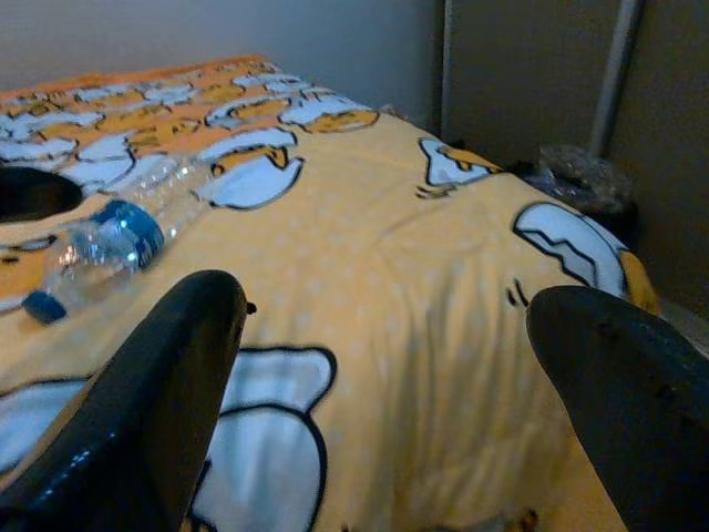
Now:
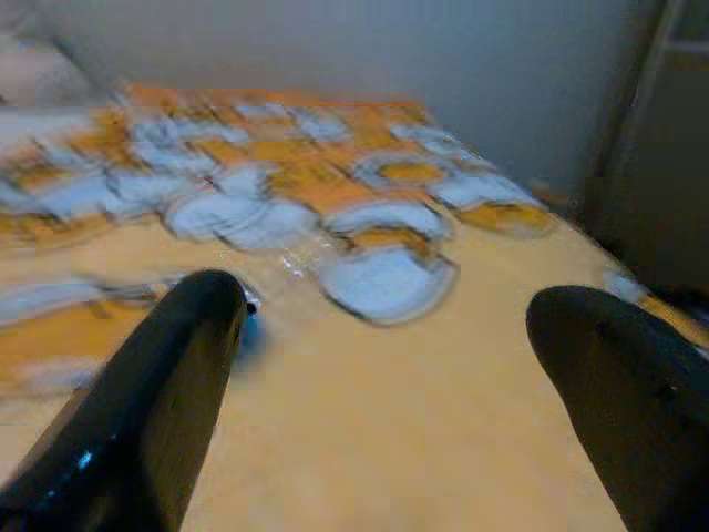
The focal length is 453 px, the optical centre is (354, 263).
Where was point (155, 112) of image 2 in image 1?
out of view
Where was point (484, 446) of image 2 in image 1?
[338, 250]
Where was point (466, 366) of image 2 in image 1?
[321, 213]
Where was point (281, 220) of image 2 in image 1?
[150, 166]
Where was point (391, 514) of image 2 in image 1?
[280, 301]
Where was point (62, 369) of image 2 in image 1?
out of view
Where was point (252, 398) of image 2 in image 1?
[160, 273]
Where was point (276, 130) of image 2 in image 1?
[124, 105]
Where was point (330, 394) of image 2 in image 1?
[221, 254]
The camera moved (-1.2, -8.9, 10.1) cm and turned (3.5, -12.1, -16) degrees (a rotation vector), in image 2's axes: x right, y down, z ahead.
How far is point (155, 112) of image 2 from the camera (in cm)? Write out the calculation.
Same point in image 1: out of view, so can't triangulate
Estimated depth ≈ 104.1 cm
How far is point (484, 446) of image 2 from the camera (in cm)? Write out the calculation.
Same point in image 1: (338, 250)
Lens distortion: small
With the camera's turn undone = (338, 250) rotated by (-3.5, 12.1, 16) degrees = (434, 287)
Shift in y = 287 - 446 = -159 px
Pixels from centre = 287 - 263 = 24 px
Depth = (focal length × move down - pixels from centre × move ahead) / shift = (453 × (-8.9) - 24 × 10.1) / (-159) = (-4031.7 - 242.4) / (-159) = -4274.1 / (-159) = 26.9 cm
